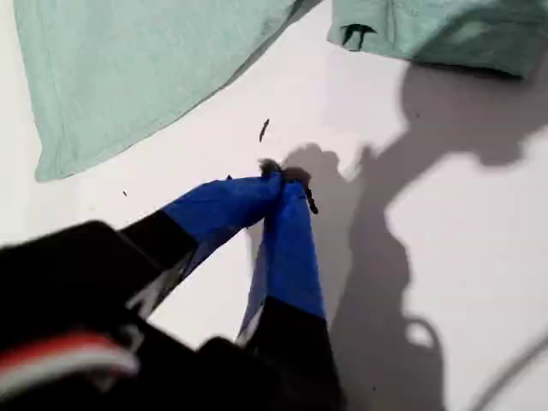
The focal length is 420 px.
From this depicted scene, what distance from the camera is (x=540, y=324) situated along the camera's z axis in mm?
150

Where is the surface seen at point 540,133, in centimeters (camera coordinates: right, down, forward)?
(9.2, -2.5, 14.4)

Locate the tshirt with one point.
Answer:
(145,69)

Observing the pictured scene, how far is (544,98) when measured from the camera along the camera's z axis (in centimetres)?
14.4

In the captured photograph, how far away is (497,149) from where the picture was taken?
149 mm

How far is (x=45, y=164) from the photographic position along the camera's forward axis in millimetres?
282

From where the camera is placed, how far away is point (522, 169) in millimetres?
147

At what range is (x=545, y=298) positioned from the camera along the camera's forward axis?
148 mm

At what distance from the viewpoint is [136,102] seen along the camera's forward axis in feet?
0.79

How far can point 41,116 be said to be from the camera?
0.28 meters

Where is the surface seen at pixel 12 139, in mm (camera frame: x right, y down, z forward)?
(-184, -47, 301)
